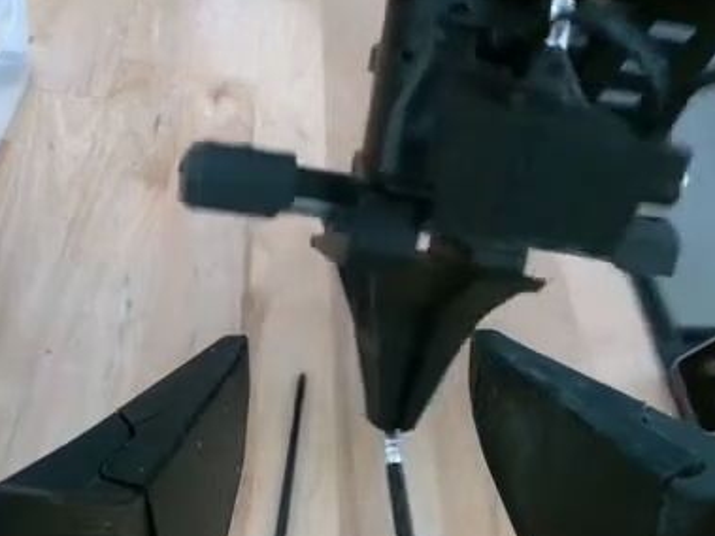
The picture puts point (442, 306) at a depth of 22 cm.
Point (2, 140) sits 33 cm from the camera.
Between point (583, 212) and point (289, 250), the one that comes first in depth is point (583, 212).
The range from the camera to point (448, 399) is 31 cm.
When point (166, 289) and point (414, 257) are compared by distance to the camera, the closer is point (414, 257).
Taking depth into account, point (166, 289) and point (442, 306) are 15 cm apart.
